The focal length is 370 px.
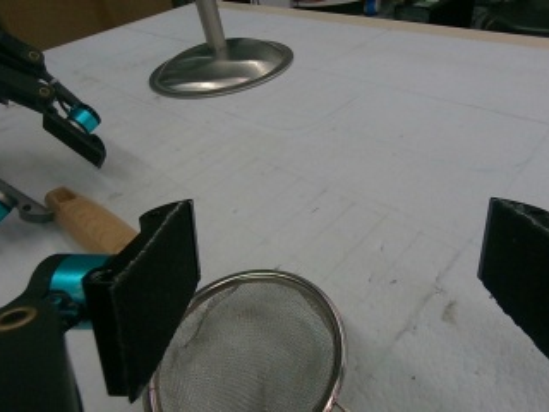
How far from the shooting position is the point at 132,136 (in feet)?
0.981

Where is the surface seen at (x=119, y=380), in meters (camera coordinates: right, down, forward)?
(-0.027, 0.031, 0.068)

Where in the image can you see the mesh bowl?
[249,342]

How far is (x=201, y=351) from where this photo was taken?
150 millimetres

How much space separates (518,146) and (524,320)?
17.2 centimetres

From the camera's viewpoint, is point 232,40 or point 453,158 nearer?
point 453,158

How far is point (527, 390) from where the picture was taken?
11.7 centimetres

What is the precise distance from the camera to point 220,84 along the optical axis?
1.128ft

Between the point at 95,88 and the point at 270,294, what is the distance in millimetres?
337

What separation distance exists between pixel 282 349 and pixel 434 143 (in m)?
0.161

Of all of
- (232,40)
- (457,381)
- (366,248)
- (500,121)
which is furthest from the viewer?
(232,40)

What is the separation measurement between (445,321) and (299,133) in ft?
0.541

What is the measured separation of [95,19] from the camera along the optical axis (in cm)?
171.8

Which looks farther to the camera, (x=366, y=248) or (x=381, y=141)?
(x=381, y=141)

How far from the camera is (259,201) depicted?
8.40 inches

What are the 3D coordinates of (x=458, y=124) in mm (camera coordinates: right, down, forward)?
(124, -55, 241)

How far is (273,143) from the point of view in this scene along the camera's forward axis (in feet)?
0.851

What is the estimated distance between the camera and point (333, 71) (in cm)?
33.9
